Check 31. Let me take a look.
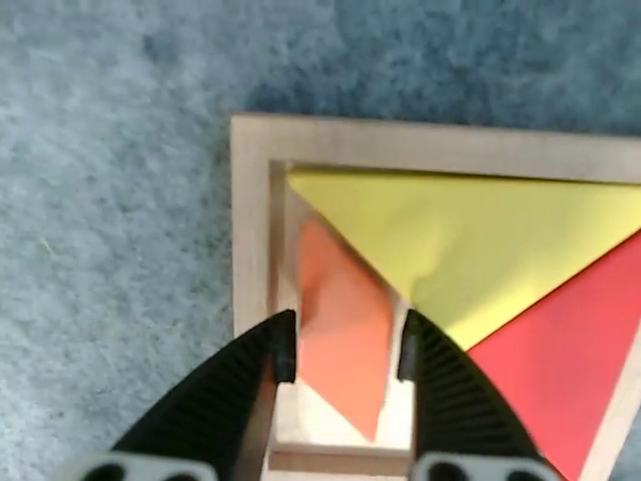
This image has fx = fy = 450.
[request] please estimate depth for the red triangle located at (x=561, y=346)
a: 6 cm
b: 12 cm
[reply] b
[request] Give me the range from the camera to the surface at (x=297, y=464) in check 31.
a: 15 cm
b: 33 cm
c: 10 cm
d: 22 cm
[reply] a
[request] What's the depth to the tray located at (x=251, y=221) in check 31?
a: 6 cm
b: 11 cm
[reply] b
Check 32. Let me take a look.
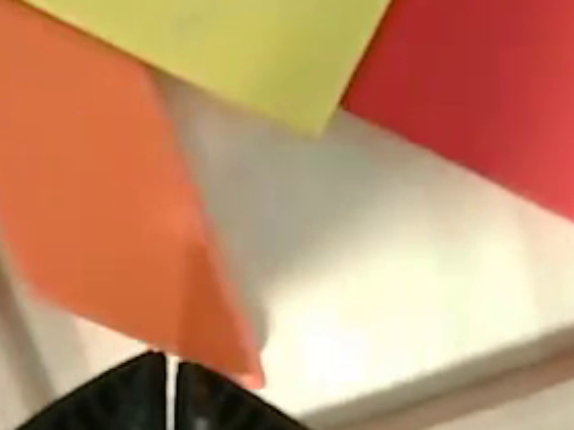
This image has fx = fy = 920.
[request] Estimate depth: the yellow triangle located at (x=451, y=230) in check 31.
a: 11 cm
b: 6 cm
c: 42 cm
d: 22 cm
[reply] a
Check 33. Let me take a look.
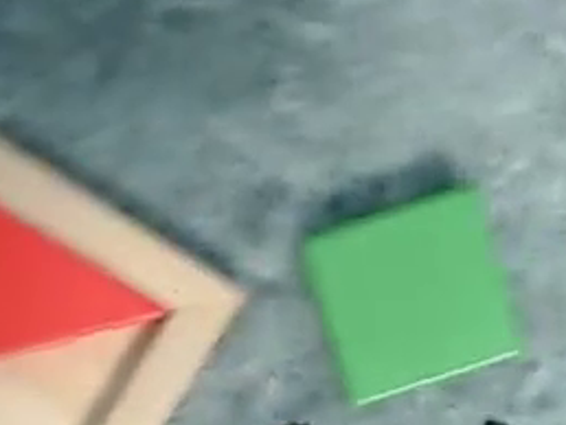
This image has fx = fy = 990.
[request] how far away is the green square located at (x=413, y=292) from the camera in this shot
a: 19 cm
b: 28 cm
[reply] a
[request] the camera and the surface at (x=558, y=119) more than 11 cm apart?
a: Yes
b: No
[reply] a
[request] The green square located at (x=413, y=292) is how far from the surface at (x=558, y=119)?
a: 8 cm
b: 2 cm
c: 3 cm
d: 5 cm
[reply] d
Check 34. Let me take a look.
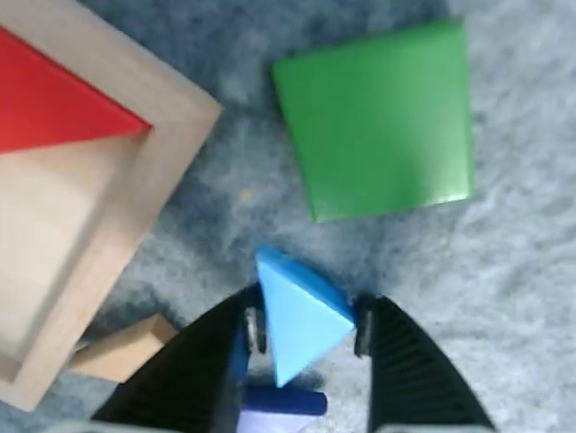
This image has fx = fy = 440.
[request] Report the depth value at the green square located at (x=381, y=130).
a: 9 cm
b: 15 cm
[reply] a
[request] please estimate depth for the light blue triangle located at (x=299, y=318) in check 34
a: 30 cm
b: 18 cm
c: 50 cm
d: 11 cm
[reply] d
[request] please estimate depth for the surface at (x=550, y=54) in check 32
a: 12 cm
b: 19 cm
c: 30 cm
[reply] a
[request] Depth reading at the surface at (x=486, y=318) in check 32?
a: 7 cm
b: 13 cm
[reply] b
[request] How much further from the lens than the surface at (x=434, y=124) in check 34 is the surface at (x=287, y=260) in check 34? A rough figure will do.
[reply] 3 cm
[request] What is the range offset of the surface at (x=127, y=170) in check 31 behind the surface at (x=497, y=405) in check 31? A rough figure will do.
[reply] 3 cm
